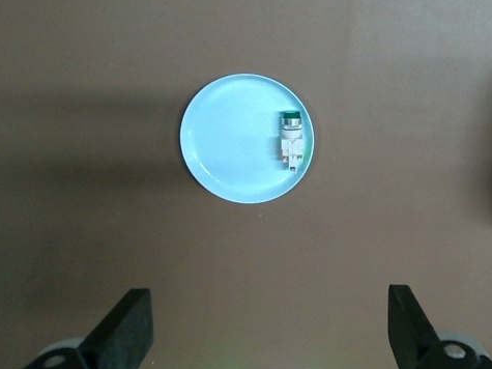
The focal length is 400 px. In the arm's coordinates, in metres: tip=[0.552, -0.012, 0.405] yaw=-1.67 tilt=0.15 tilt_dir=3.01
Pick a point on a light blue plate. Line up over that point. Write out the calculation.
Light blue plate: at (230, 123)
Going straight down, the gripper lands at: (290, 121)
Offset right in the image ≈ -0.085 m
Offset up in the image ≈ -0.005 m
Image right, in the arm's axes = (cos(yaw), sin(yaw)) = (cos(-1.67), sin(-1.67)) = (-0.099, -0.995)
Image up, in the arm's axes = (-sin(yaw), cos(yaw)) = (0.995, -0.099)
Move = offset right × image right + offset up × image up = -0.085 × (-0.099, -0.995) + (-0.005) × (0.995, -0.099) = (0.003, 0.085) m
Target = tip + move = (0.552, -0.012) + (0.003, 0.085) = (0.555, 0.073) m
Length of the move = √(0.003² + 0.085²) = 0.085 m
Lined up before moving (within 0.02 m)? 0.085 ≥ 0.02, so no
